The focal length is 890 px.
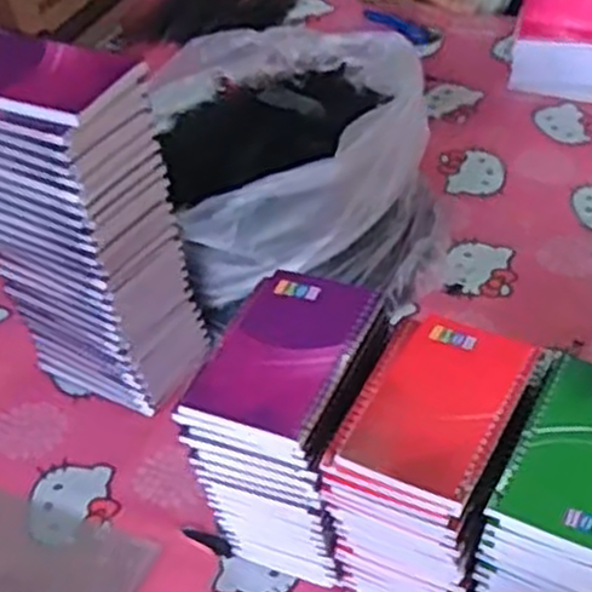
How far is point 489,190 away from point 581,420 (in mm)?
507

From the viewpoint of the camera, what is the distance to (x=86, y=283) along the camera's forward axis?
2.312 feet

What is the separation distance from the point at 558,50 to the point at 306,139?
441 millimetres

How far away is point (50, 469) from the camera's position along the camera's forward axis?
2.576ft

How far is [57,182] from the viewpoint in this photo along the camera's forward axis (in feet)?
2.121

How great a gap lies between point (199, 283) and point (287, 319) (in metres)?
0.228

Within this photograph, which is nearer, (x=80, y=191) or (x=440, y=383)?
(x=440, y=383)

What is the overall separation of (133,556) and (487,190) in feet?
1.816

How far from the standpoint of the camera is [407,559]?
0.561 m

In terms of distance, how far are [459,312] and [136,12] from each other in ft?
2.536

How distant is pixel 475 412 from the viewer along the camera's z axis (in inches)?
21.03

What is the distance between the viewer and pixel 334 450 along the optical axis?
0.522 metres

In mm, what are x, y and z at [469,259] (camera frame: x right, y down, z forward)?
(177, -37, 904)

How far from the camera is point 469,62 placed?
3.981ft

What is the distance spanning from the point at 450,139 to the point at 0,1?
1.852 feet

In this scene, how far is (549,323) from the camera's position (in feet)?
2.728

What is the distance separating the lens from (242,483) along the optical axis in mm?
595

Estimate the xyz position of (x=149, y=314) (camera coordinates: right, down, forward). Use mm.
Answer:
(-120, 17, 770)

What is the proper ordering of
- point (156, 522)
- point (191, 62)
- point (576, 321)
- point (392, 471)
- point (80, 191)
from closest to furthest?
1. point (392, 471)
2. point (80, 191)
3. point (156, 522)
4. point (576, 321)
5. point (191, 62)

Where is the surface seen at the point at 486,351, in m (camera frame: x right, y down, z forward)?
(0.123, 0.036, 0.567)

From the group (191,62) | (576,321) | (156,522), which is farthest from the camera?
(191,62)

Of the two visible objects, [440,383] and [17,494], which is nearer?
[440,383]

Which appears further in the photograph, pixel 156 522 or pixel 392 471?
pixel 156 522
